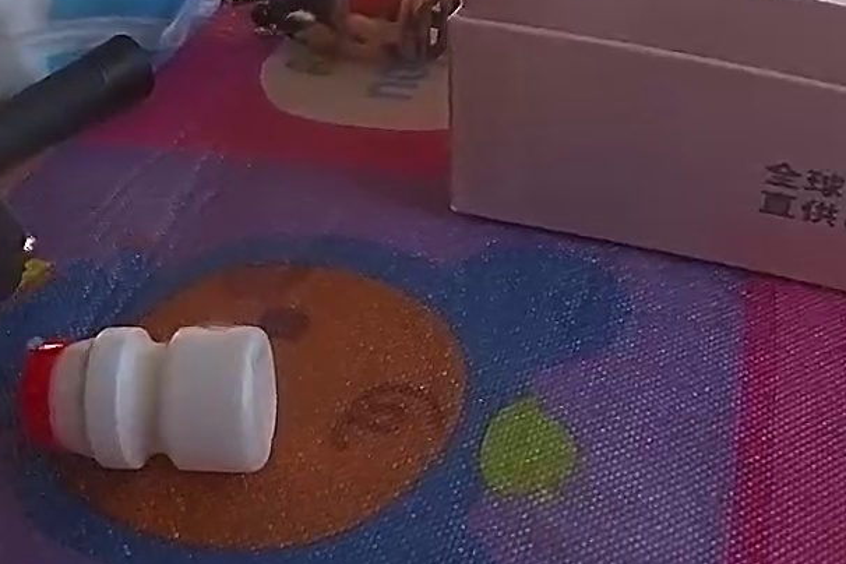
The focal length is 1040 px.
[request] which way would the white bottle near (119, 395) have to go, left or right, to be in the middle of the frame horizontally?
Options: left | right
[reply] right
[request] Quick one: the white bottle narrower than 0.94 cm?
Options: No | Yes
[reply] No
